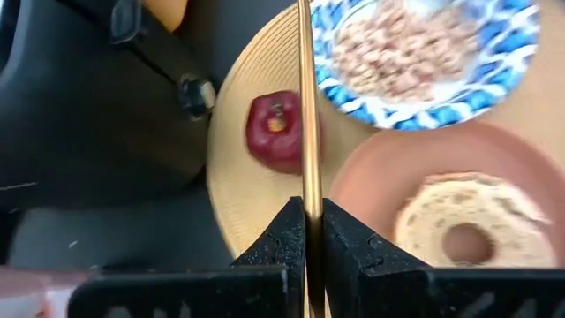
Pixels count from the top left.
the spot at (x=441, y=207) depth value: 21.9 cm
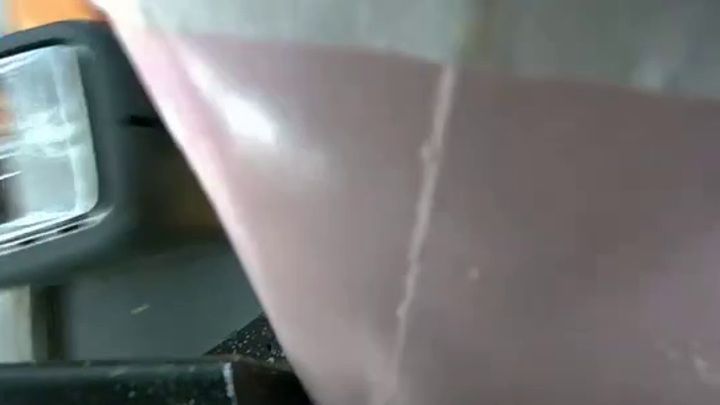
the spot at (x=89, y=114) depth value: 22.0 cm
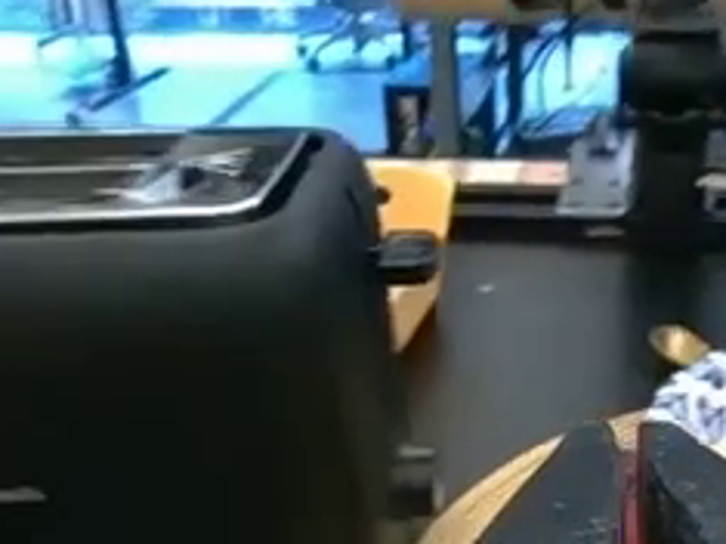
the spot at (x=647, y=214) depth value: 71.9 cm
